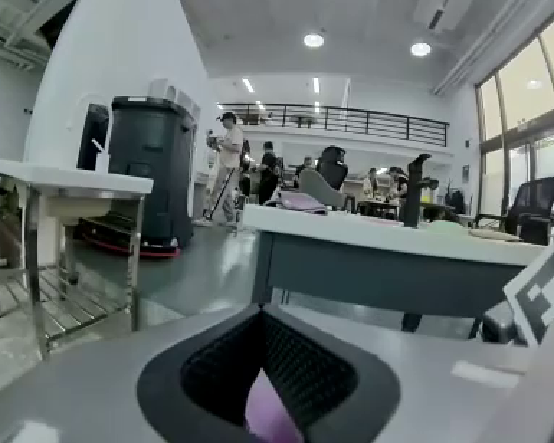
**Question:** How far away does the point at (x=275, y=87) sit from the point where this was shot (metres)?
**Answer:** 6.703 metres

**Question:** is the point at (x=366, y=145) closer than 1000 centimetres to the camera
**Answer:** yes

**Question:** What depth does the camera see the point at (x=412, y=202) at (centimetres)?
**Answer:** 54.1 centimetres

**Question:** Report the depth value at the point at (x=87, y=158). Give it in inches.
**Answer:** 47.1 inches

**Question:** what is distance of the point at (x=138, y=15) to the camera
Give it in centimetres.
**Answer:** 152.6 centimetres

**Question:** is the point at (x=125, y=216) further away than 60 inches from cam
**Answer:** no

